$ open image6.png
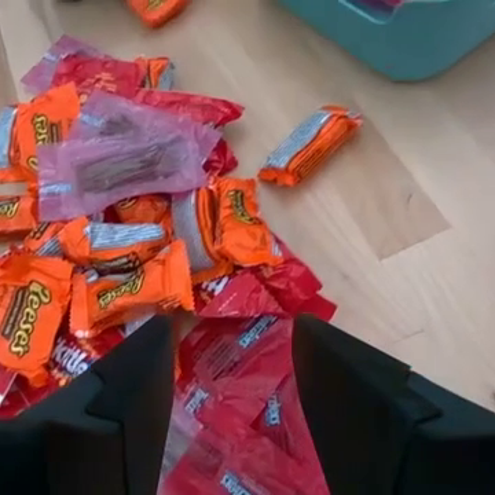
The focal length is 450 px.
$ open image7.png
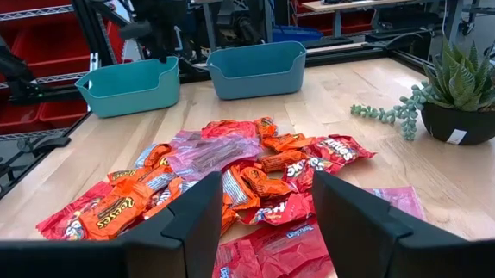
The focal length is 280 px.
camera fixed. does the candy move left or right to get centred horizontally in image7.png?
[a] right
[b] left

a

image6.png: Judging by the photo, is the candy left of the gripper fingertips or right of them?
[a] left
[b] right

b

